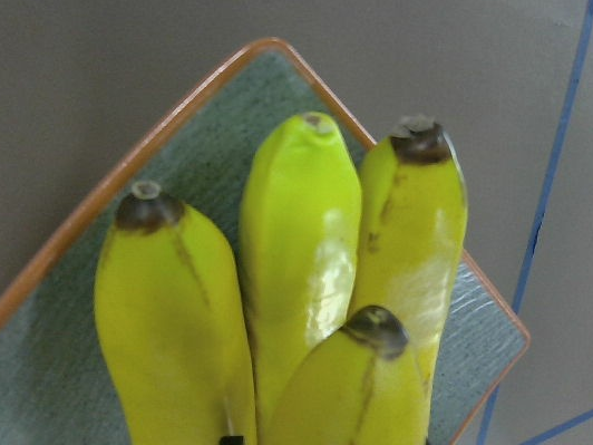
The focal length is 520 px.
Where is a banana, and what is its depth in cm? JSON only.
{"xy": [167, 297], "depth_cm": 12.0}
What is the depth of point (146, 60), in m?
0.183
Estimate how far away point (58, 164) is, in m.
0.176
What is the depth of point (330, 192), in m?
0.131
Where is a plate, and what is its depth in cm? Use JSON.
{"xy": [26, 380], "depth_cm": 15.0}
